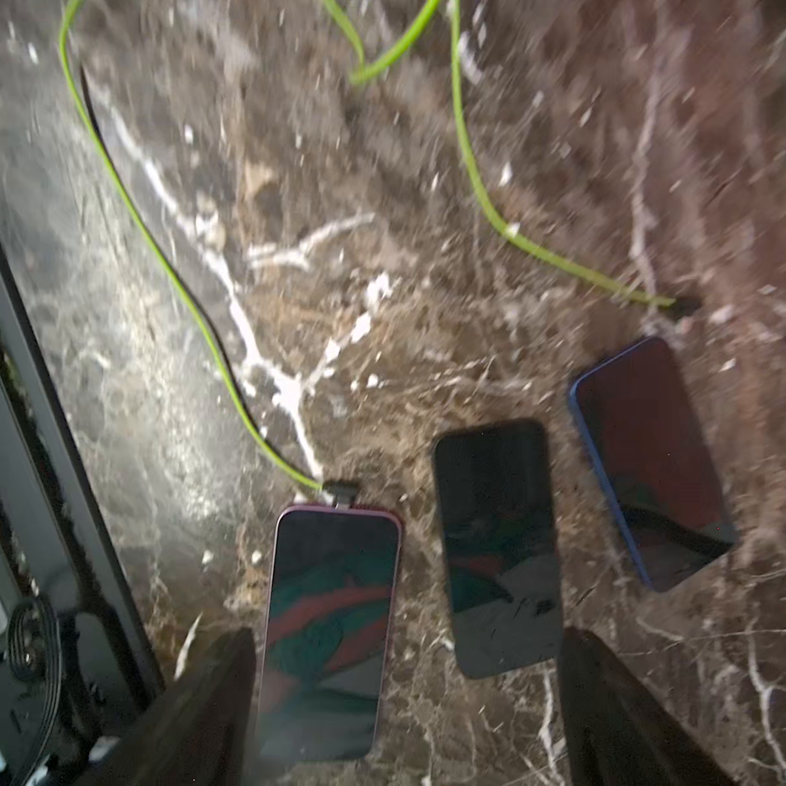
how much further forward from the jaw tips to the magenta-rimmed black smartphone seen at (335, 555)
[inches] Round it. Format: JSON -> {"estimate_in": 5}
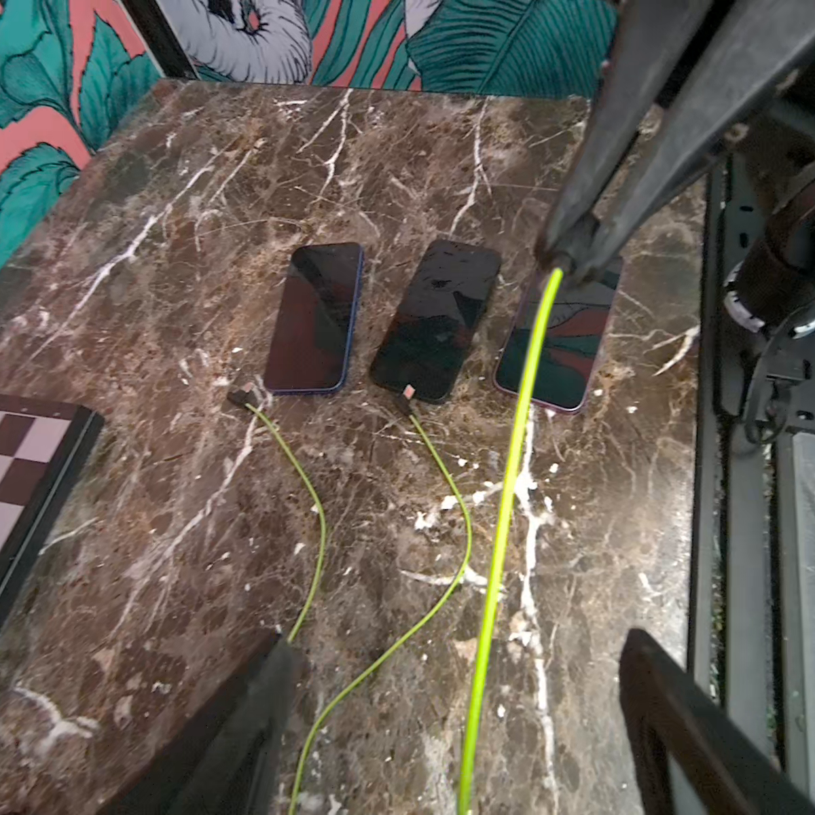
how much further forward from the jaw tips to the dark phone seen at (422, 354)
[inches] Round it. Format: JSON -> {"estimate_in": 11}
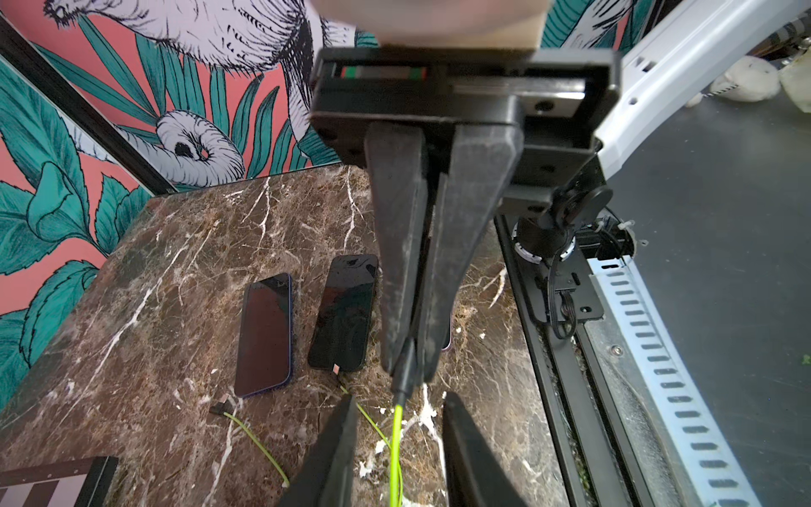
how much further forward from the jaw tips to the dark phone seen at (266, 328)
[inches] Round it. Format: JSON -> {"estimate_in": 9}
